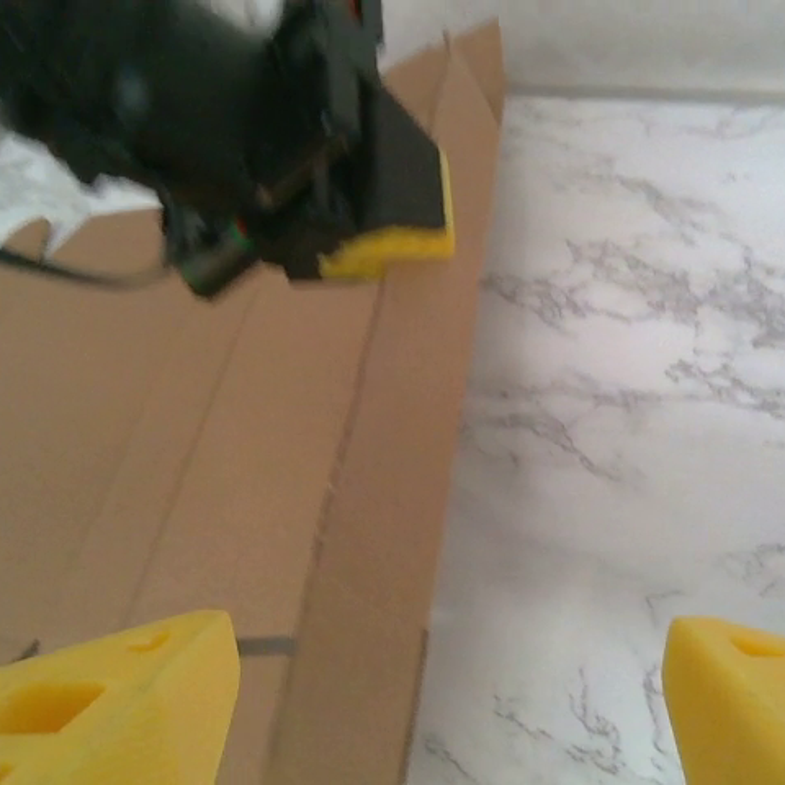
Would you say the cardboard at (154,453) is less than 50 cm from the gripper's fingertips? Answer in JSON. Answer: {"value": true}
